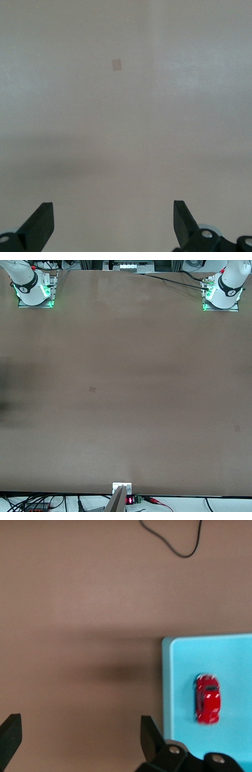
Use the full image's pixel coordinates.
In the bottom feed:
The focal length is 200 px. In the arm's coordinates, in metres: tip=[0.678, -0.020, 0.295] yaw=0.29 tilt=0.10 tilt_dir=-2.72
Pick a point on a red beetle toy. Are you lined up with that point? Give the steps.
Red beetle toy: at (208, 698)
Going straight down, the gripper lands at: (103, 656)
Gap right in the picture ≈ 0.216 m
Gap up in the picture ≈ -0.081 m
Picture right, in the arm's axes = (cos(yaw), sin(yaw)) = (cos(0.29), sin(0.29)) = (0.958, 0.286)
Picture up, in the arm's axes = (-sin(yaw), cos(yaw)) = (-0.286, 0.958)
Move = gap right × picture right + gap up × picture up = 0.216 × (0.958, 0.286) + (-0.081) × (-0.286, 0.958) = (0.230, -0.016) m
Target = tip + move = (0.678, -0.020) + (0.230, -0.016) = (0.908, -0.036) m
Distance to move = √(0.230² + (-0.016)²) = 0.231 m
Lined up (within 0.02 m)? 0.231 ≥ 0.02, so no
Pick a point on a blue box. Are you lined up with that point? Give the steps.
Blue box: at (241, 662)
Going straight down, the gripper lands at: (103, 656)
Gap right in the picture ≈ 0.298 m
Gap up in the picture ≈ -0.014 m
Picture right, in the arm's axes = (cos(yaw), sin(yaw)) = (cos(0.29), sin(0.29)) = (0.958, 0.286)
Picture up, in the arm's axes = (-sin(yaw), cos(yaw)) = (-0.286, 0.958)
Move = gap right × picture right + gap up × picture up = 0.298 × (0.958, 0.286) + (-0.014) × (-0.286, 0.958) = (0.289, 0.072) m
Target = tip + move = (0.678, -0.020) + (0.289, 0.072) = (0.967, 0.052) m
Distance to move = √(0.289² + 0.072²) = 0.298 m
Lined up (within 0.02 m)? 0.298 ≥ 0.02, so no
